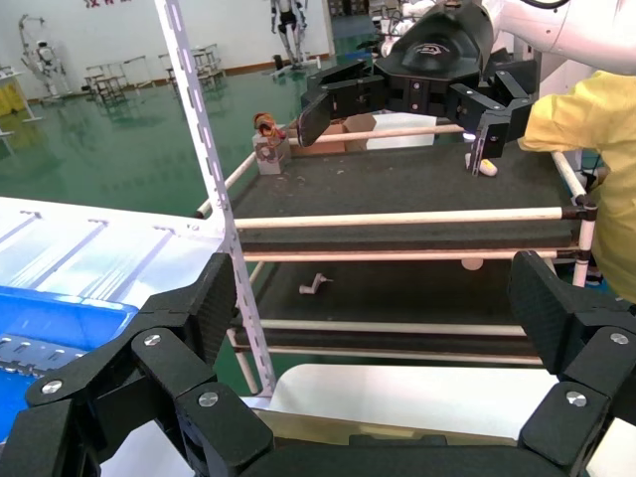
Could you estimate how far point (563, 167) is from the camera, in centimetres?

119.7cm.

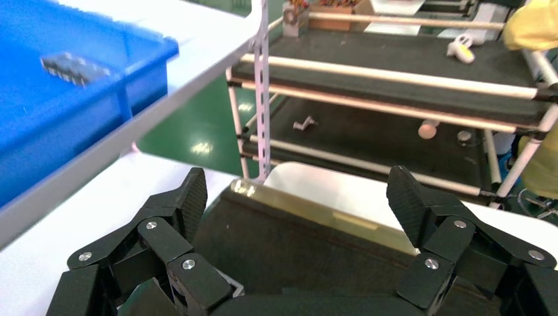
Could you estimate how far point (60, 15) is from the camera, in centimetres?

33.1cm.

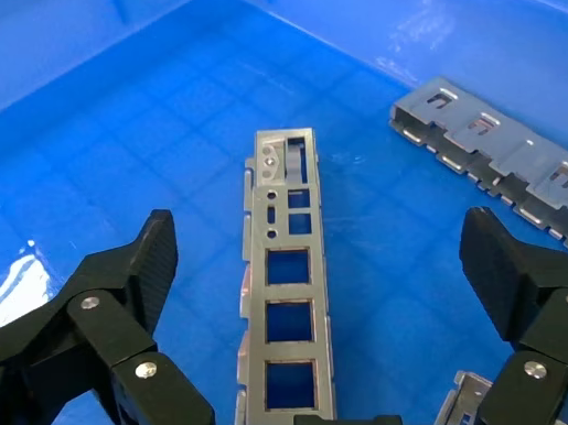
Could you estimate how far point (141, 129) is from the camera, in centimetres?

28.7cm.

